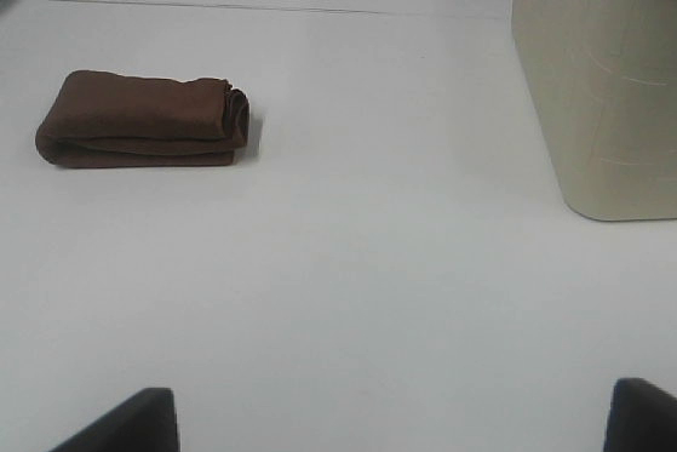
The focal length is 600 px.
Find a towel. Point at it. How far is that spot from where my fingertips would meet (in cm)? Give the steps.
Where the fingertips would meet: at (388, 427), depth ≈ 12.0 cm
Towel: at (109, 120), depth ≈ 50.1 cm
Forward = object depth − fingertip depth = 50.1 − 12.0 = 38.1 cm
Right of the fingertips ≈ -22.8 cm
Down from the fingertips ≈ -15.4 cm
Distance = √(forward² + right² + down²) = √(38.1² + (-22.8)² + (-15.4)²) = 47.0 cm
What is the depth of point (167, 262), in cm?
45.2
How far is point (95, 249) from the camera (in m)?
0.46
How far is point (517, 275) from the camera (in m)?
0.44
